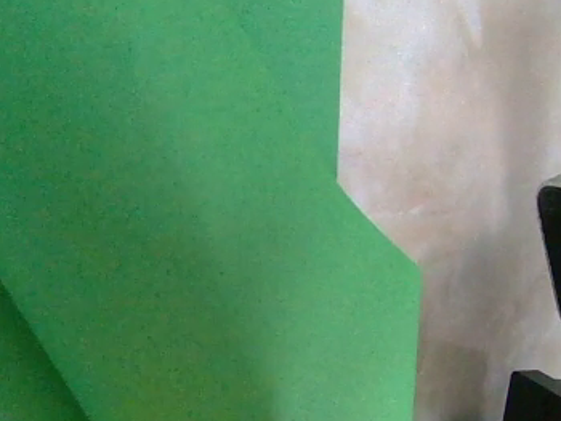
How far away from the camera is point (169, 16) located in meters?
0.072

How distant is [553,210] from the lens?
14.1 centimetres

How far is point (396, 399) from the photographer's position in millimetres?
102

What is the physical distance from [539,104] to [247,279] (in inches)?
4.61

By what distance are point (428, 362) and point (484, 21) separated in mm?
78

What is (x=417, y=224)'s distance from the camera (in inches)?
5.23

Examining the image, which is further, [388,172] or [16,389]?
[388,172]

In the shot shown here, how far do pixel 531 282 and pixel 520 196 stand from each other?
1.28 inches

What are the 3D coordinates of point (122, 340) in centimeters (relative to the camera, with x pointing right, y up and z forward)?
(-1.9, -1.5, 7.4)

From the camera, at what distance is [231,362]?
82 millimetres

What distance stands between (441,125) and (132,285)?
0.083 m

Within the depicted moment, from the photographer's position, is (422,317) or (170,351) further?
(422,317)

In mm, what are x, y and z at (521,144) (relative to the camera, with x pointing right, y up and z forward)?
(62, 17, 164)

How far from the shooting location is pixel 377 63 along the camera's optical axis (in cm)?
11.3

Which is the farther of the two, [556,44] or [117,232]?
[556,44]

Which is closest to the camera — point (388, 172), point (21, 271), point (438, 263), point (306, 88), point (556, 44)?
point (21, 271)

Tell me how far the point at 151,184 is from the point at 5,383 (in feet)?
0.093

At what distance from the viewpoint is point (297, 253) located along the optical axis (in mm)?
85

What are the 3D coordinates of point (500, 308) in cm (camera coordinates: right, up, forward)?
(6.1, -2.7, 17.3)

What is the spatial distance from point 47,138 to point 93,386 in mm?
29

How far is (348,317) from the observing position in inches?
3.64

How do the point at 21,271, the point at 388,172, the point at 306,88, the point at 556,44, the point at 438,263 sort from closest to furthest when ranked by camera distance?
the point at 21,271 < the point at 306,88 < the point at 388,172 < the point at 438,263 < the point at 556,44

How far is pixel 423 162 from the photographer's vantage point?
131 mm
